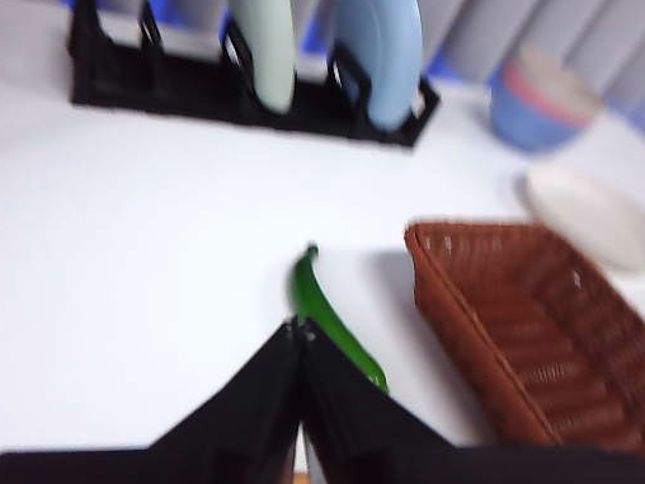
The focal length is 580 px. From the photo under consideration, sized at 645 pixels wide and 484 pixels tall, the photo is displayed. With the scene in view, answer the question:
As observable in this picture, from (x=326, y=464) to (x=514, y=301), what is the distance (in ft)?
1.517

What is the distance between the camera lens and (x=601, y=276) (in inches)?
19.05

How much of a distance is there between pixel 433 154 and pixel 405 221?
0.173 metres

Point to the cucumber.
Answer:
[330, 322]

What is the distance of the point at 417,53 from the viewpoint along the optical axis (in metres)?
0.588

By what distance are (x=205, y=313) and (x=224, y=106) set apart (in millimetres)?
264

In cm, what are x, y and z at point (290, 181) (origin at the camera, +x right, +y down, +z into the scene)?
(-3.2, -6.0, 56.4)

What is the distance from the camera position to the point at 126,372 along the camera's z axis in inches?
13.81

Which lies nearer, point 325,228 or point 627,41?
point 325,228

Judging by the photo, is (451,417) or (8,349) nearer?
(8,349)

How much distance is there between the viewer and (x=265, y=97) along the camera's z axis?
589 millimetres

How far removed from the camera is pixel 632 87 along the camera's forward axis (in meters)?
1.156

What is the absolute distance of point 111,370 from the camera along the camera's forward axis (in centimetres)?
34.8

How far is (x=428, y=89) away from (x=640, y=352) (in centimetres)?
36.4

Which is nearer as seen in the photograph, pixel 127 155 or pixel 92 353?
pixel 92 353

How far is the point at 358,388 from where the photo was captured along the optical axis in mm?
96

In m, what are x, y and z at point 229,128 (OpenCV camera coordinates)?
(-0.097, -0.118, 0.593)

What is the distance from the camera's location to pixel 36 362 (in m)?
0.333
